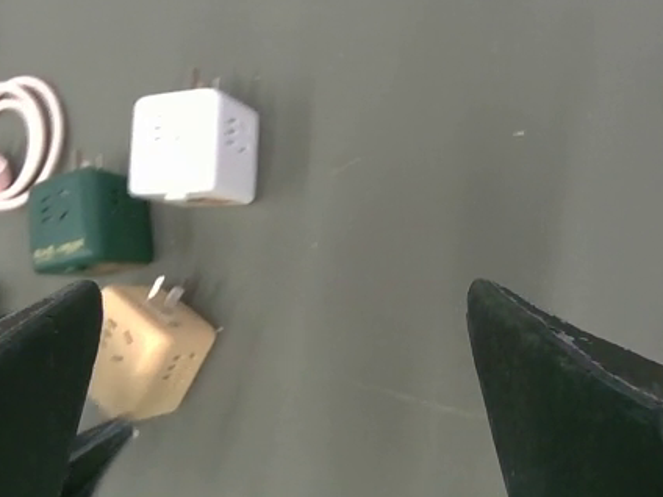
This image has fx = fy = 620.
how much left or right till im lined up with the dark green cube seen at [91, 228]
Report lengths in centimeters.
11.7 cm to the left
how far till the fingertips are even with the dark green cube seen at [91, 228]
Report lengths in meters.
0.142 m
